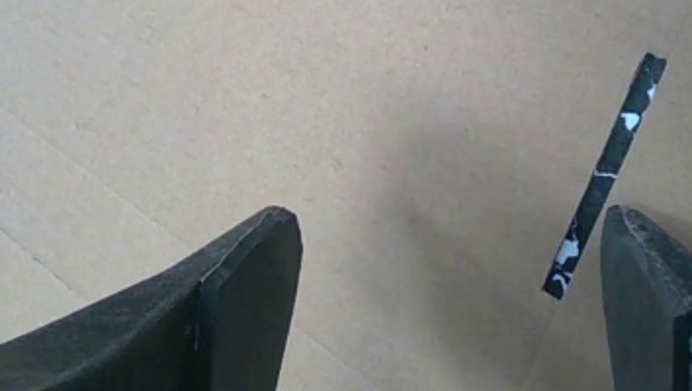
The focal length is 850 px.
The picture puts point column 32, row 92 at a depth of 24.5 cm.
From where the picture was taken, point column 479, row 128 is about 16.4 cm away.
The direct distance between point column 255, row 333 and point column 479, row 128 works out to 6.3 cm.
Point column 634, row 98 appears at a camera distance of 14.4 cm.
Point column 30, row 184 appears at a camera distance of 24.9 cm.
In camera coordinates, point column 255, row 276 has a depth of 12.6 cm.
